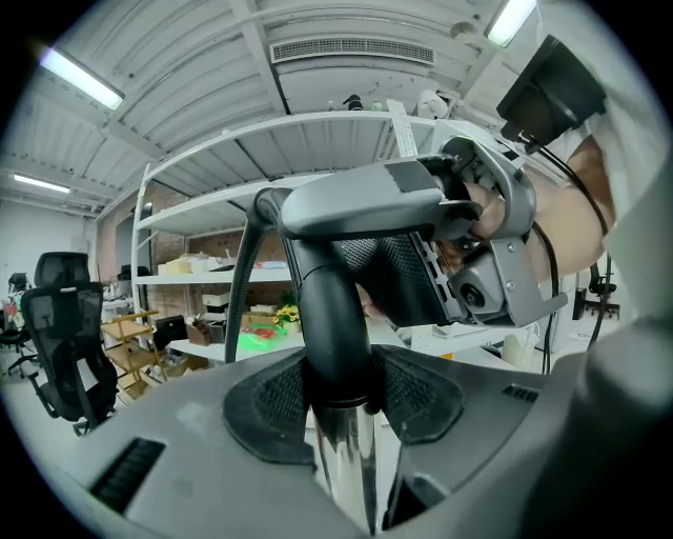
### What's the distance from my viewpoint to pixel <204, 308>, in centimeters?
I'd estimate 131.9cm.

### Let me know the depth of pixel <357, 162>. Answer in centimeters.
About 114.8cm.

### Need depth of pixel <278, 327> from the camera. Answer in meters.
Roughly 0.925m.

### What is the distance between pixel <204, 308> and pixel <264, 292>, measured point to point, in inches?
They're about 30.2in apart.

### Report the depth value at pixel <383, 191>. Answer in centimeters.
Estimated at 6.2cm.

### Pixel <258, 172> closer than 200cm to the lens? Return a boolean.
True

